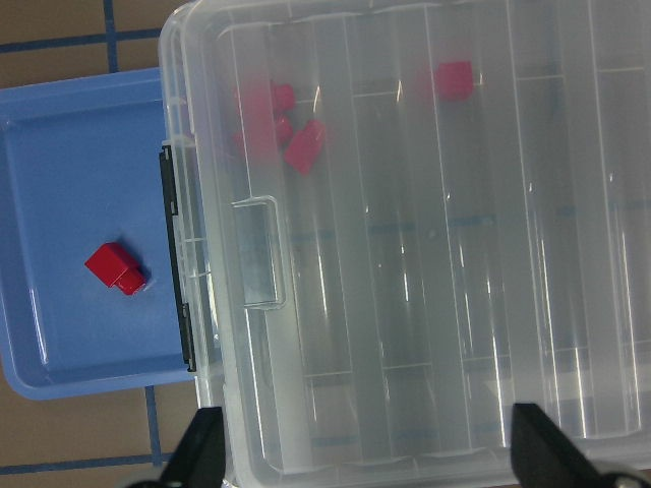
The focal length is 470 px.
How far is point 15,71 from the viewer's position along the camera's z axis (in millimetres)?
510

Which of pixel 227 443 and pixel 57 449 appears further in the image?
pixel 57 449

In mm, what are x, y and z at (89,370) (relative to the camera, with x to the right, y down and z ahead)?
(-264, 138, 520)

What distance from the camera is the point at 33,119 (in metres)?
0.51

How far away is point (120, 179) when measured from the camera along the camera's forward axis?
0.52 metres

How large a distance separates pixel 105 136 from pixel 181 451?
0.47 meters

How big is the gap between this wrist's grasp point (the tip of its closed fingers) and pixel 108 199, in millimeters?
450

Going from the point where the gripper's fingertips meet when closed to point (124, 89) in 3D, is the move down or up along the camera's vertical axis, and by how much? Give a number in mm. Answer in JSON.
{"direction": "up", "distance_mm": 220}

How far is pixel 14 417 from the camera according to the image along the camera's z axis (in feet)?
1.74

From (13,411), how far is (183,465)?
541mm

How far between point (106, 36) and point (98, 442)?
0.45m

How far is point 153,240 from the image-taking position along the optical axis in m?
0.52

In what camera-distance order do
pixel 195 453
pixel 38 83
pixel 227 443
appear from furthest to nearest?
1. pixel 38 83
2. pixel 227 443
3. pixel 195 453

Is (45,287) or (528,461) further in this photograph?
(45,287)

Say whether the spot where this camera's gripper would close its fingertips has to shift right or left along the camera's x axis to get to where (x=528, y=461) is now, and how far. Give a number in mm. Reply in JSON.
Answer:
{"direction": "right", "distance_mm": 44}

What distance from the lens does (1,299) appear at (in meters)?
0.50

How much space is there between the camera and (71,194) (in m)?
0.52

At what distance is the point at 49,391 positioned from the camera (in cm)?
50.2

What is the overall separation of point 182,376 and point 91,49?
1.206ft

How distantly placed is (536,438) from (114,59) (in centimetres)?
54.3

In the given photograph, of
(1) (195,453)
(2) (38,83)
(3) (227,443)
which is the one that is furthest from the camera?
(2) (38,83)

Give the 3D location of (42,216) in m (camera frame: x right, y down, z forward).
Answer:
(-0.314, -0.033, 0.517)

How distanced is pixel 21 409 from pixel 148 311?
183 mm

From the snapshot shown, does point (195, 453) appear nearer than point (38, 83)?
Yes

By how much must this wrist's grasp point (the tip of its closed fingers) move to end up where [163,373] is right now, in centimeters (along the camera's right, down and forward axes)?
(-18.9, 8.0, 34.5)

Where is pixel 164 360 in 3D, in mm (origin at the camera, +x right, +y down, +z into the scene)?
(-181, 127, 521)

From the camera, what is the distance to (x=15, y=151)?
1.681 feet
